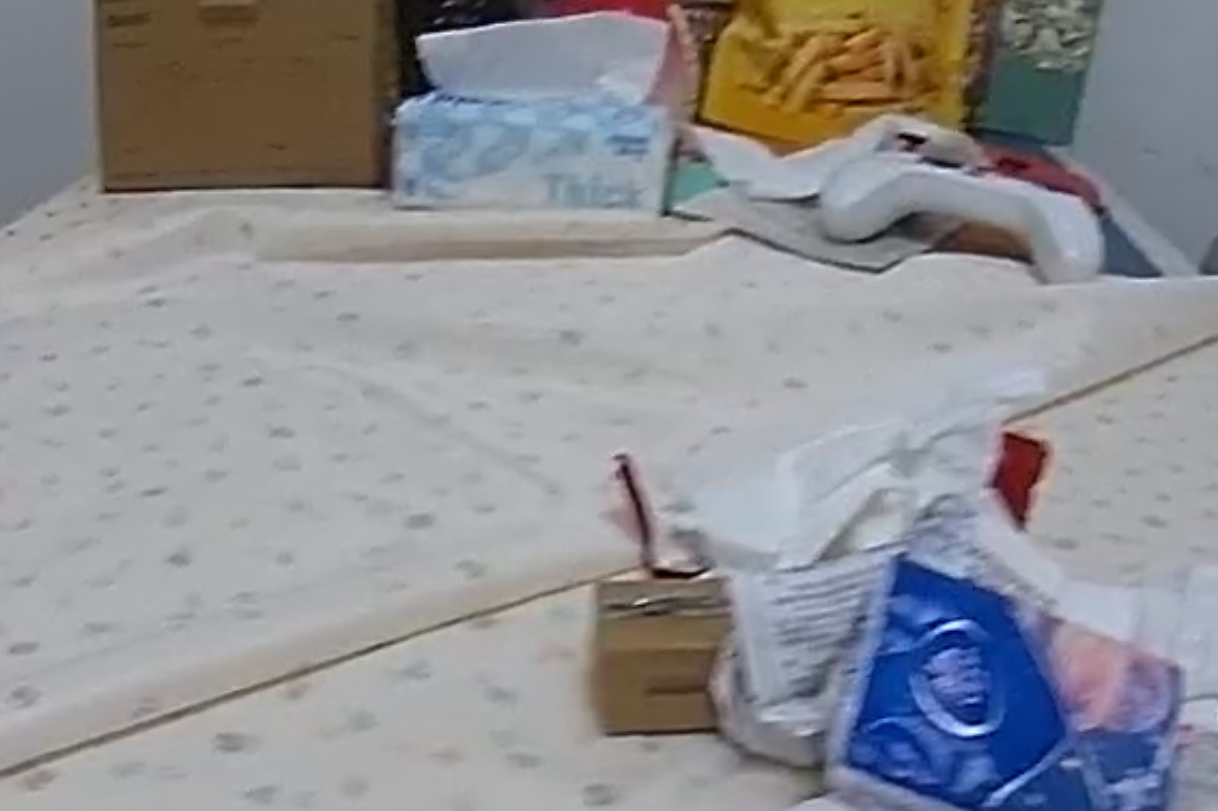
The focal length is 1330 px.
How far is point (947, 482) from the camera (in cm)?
36.5
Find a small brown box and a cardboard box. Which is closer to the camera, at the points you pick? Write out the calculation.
Small brown box: pixel (661, 627), depth ≈ 32.0 cm
Cardboard box: pixel (218, 82), depth ≈ 67.4 cm
Comparison: 32.0 < 67.4
Closer to the camera: small brown box
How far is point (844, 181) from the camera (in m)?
0.676
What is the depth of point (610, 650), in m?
0.317
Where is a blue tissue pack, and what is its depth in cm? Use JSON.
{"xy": [995, 723], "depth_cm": 26.1}
